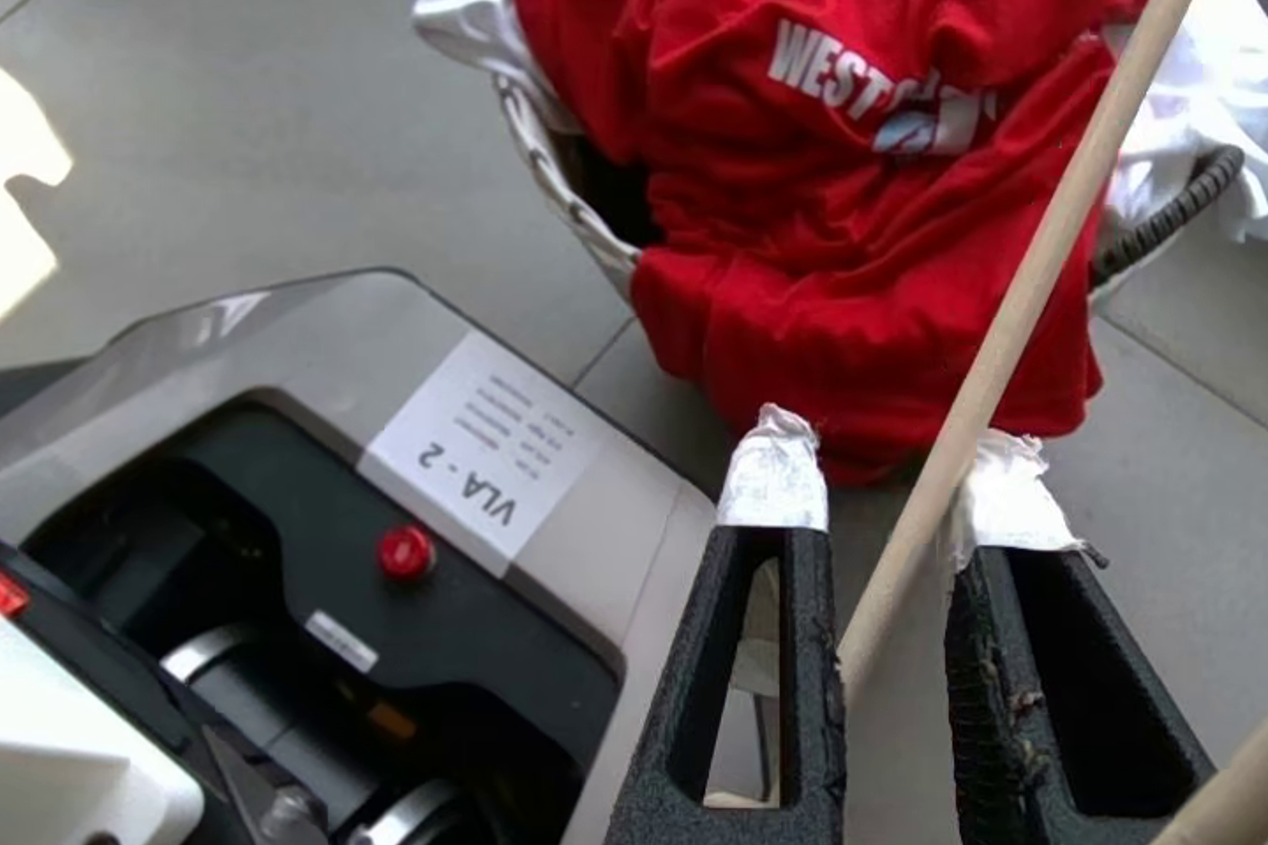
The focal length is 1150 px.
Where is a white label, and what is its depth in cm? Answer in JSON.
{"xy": [492, 441], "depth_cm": 60.1}
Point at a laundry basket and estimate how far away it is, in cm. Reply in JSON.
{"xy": [563, 171], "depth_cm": 58.8}
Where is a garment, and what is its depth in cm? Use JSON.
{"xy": [815, 30], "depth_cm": 50.5}
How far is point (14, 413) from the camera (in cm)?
61.9
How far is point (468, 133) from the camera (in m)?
0.935
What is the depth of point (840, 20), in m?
0.508
